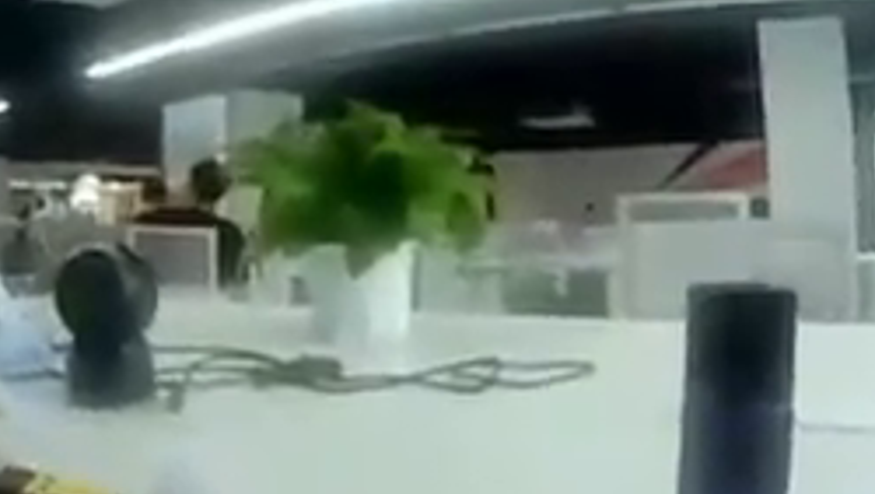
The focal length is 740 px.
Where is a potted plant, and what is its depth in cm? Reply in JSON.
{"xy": [362, 183], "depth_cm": 89.5}
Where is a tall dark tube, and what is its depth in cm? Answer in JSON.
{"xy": [736, 439], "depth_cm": 20.1}
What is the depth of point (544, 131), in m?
5.029
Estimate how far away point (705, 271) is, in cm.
140.2
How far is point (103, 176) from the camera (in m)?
4.835
